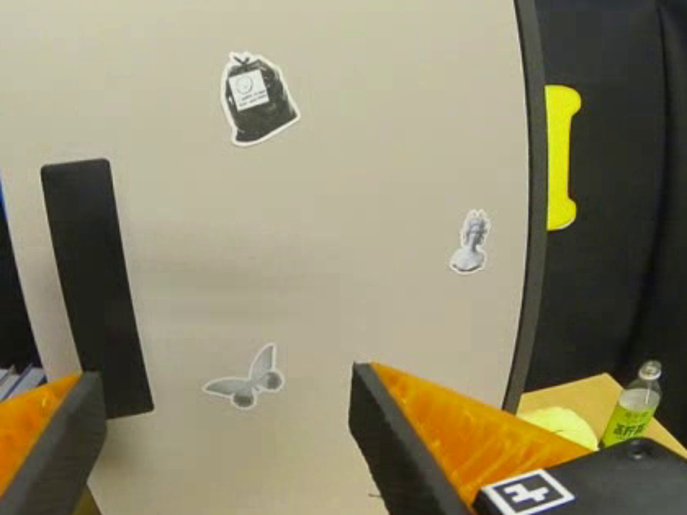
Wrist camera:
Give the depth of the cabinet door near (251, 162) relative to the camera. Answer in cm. 28.4 centimeters
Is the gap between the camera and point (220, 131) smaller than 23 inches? yep
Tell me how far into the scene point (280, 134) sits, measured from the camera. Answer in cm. 28.8 centimeters
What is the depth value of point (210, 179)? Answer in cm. 27.5 centimeters
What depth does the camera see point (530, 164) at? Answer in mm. 403 millimeters
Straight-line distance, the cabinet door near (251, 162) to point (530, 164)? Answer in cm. 23.4 centimeters
